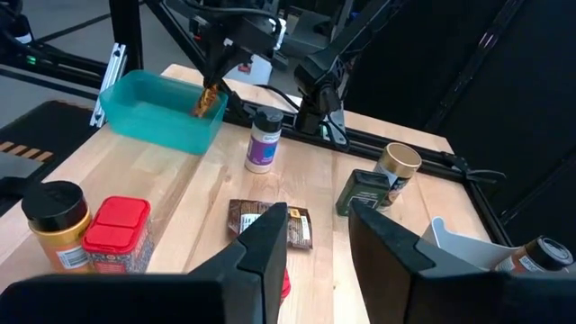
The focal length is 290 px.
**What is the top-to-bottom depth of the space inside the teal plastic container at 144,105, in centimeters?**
5.7

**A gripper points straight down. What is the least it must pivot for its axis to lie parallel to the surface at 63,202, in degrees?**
89

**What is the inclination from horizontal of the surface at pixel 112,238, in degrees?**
2

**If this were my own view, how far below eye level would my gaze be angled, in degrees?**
40

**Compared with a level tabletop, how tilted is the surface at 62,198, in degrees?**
1

